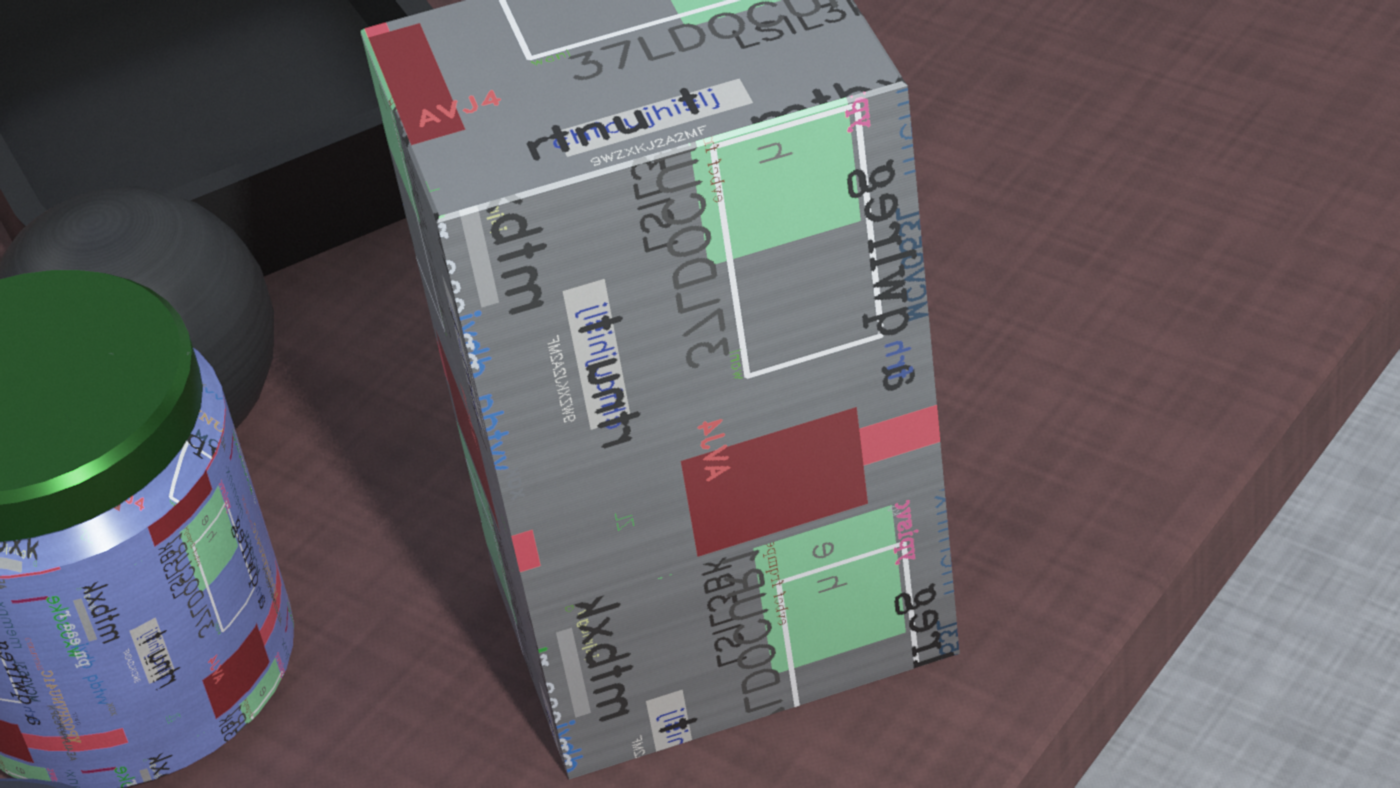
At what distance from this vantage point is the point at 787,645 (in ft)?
2.20

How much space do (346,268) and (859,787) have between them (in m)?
0.24

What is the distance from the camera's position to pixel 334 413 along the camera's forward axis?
2.561ft

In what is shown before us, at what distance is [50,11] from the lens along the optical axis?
3.028ft

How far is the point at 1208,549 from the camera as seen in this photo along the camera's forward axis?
71.7 centimetres

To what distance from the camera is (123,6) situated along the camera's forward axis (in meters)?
0.93

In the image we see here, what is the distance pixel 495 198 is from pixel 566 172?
15 mm

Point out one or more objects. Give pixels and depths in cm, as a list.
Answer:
- box (680, 348): 60.4 cm

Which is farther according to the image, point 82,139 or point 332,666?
point 82,139

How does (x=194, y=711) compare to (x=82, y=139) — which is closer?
(x=194, y=711)

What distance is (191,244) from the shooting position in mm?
734

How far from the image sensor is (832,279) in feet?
1.98

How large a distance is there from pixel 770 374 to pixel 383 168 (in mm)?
239

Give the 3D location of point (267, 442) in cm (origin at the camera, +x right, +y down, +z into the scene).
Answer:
(-11.4, 1.3, 77.5)

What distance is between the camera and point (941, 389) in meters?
0.76

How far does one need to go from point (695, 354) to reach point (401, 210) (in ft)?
0.81

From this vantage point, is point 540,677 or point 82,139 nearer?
point 540,677

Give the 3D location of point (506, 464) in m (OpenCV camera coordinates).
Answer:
(-0.040, 0.015, 0.610)
